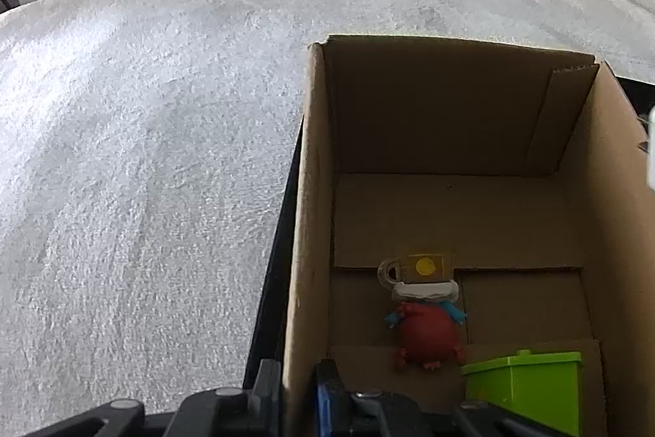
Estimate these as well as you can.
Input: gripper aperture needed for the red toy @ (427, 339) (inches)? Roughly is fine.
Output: 1
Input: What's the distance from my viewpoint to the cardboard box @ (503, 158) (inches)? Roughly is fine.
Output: 9
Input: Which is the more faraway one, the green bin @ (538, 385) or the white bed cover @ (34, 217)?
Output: white bed cover
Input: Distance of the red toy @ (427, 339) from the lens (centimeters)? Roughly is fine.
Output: 18
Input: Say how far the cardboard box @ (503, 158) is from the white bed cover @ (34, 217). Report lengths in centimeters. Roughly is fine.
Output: 28
